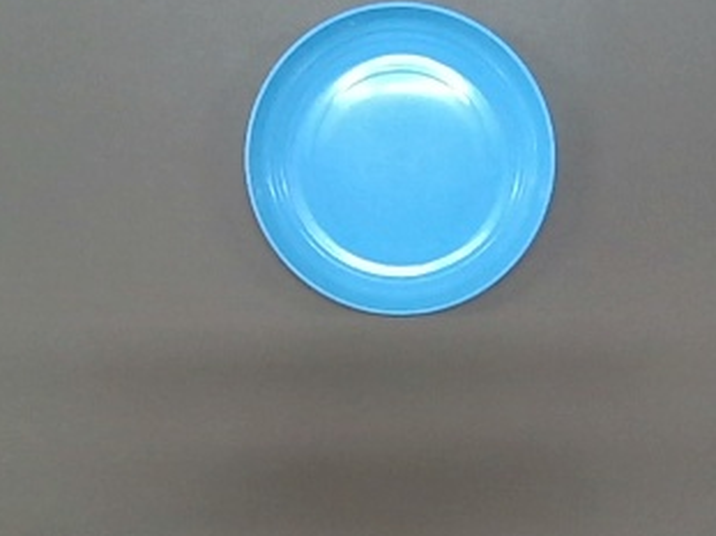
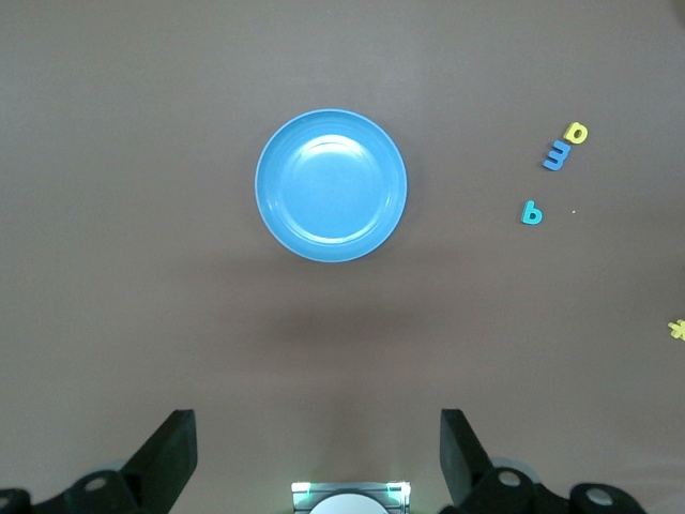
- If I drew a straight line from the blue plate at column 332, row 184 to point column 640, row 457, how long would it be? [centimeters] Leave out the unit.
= 66.3
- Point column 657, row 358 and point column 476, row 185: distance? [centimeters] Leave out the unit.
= 39.6
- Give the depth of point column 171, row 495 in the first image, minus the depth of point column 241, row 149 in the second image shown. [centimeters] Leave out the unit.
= 8.5
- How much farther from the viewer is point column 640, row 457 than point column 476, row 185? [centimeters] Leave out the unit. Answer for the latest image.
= 10.5
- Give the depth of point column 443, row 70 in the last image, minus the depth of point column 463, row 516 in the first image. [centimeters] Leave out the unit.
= -9.9
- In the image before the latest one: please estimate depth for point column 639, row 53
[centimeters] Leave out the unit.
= 58.0
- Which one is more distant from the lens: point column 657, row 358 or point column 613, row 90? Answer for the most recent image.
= point column 657, row 358
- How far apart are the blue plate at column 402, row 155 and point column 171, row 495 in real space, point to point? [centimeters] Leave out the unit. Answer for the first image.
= 29.0
